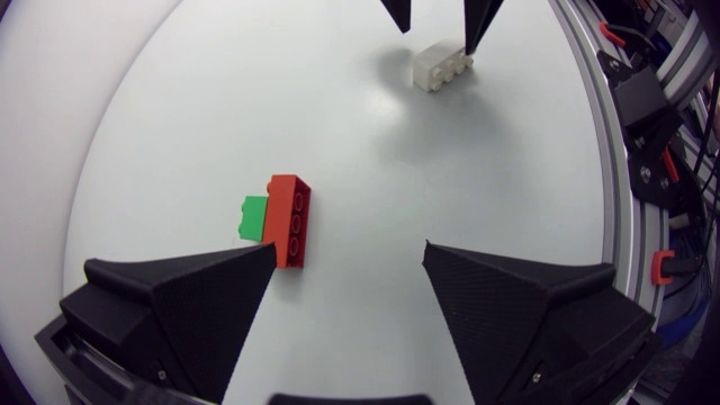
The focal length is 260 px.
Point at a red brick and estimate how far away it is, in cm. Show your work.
Pixel: (290, 219)
Endpoints: (281, 268), (290, 174)
Apparent size = sqrt((290 - 281)**2 + (268 - 174)**2) = 94 px
Real size ~ 6.3 cm
Depth = focal length * real size / apparent size = 260 * 6.3 / 94 = 17.4 cm
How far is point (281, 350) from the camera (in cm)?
16.3
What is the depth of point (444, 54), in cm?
18.9
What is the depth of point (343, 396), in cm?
14.2
